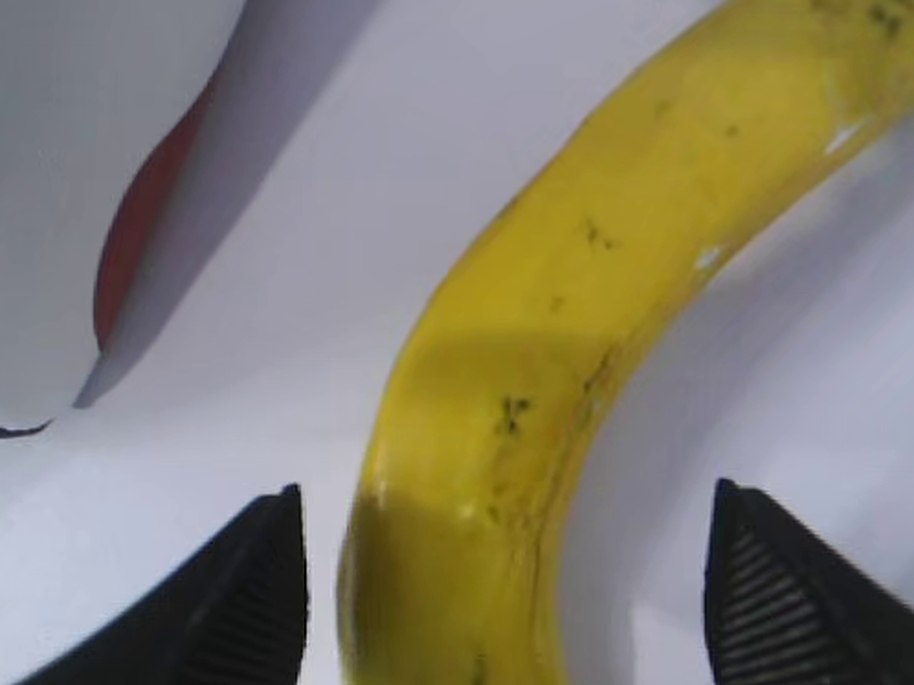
Input: The banana: how far above or below the gripper axis, as the wrist camera sees it?
Output: Up 0.059 meters.
Input: Along the approach direction, how far is the banana past the fingertips?
Output: 0.045 meters.
Input: Is it a move to the right to line the TCP up with the banana? Return a boolean.
Output: True
